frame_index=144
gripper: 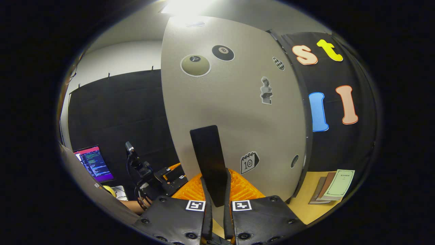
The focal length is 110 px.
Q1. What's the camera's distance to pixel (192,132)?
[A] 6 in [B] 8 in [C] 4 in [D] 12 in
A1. [C] 4 in

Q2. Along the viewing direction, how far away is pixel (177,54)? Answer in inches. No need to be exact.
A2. 4 in

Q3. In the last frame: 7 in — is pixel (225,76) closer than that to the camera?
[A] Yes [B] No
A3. [A] Yes

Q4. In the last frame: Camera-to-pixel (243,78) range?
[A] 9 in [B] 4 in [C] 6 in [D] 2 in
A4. [C] 6 in

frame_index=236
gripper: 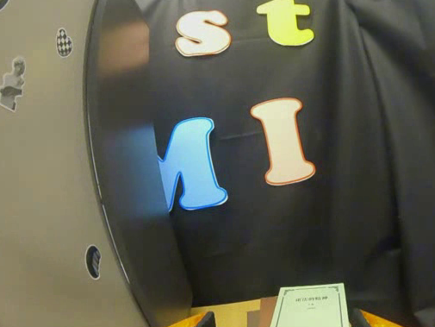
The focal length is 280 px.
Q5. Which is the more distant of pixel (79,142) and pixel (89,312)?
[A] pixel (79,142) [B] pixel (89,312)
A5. [A] pixel (79,142)

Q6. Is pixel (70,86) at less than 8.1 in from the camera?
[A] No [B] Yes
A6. [A] No

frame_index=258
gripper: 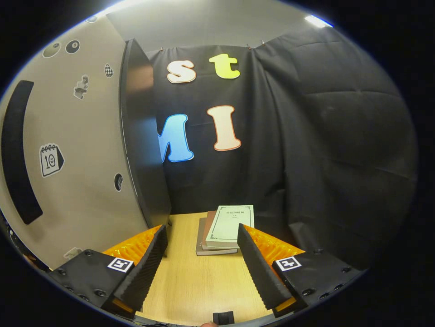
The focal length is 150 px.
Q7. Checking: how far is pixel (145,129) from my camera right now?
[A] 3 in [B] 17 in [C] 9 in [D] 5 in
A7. [B] 17 in

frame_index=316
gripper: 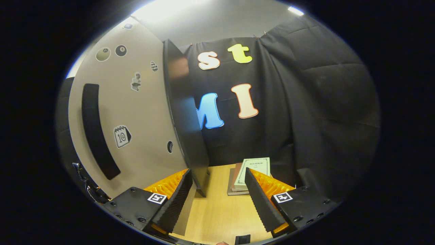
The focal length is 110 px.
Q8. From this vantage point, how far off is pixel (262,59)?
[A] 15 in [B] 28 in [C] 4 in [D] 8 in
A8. [B] 28 in

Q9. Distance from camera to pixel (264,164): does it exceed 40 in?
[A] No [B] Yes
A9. [A] No

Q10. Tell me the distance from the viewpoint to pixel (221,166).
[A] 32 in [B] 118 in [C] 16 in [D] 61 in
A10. [A] 32 in

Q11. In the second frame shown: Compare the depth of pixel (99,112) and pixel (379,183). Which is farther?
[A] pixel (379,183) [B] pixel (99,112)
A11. [A] pixel (379,183)

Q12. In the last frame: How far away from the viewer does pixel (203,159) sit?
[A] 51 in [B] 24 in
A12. [B] 24 in

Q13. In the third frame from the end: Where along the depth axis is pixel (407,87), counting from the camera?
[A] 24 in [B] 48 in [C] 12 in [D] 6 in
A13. [A] 24 in

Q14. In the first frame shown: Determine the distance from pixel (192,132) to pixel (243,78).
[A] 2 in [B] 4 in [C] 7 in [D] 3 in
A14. [B] 4 in

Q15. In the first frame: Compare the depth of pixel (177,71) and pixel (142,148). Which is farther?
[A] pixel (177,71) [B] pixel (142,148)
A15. [B] pixel (142,148)

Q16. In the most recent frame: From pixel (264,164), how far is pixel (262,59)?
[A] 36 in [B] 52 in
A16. [A] 36 in

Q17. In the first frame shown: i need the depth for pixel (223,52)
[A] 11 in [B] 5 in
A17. [B] 5 in

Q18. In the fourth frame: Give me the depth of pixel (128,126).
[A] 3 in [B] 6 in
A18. [B] 6 in

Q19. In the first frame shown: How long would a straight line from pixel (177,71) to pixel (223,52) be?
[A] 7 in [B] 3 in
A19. [B] 3 in

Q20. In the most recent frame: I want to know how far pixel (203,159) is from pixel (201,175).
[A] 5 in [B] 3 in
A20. [A] 5 in

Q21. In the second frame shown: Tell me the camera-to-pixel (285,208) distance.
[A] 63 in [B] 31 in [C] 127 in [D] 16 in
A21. [B] 31 in

